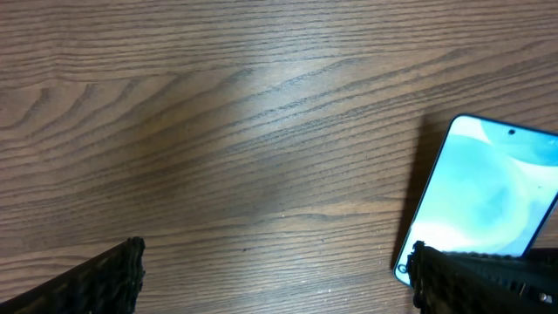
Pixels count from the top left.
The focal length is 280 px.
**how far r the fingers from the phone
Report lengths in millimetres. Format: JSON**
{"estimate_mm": 202}

